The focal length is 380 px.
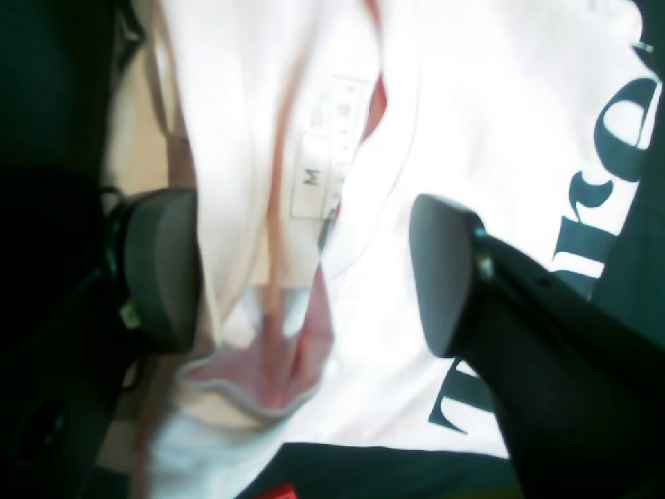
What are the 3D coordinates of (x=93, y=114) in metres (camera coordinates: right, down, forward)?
(-0.081, -0.046, 0.122)

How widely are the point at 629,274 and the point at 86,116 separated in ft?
1.114

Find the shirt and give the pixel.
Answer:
(485, 104)

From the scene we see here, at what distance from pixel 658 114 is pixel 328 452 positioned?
0.281m

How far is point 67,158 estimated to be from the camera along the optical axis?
0.403 ft

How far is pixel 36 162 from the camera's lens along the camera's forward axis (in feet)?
0.392

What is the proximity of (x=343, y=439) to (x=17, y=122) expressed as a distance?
0.205 metres

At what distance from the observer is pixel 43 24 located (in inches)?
4.33

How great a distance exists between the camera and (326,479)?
0.746 feet

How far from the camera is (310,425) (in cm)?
19.9

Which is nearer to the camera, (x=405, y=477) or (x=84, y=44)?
(x=84, y=44)

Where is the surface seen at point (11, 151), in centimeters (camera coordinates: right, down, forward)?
(-10.5, -3.2, 11.6)

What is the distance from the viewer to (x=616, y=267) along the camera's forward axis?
0.900ft

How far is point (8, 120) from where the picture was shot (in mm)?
113

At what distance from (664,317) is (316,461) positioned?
0.995ft

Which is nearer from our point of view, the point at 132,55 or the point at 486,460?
the point at 132,55

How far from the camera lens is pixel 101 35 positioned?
117 mm
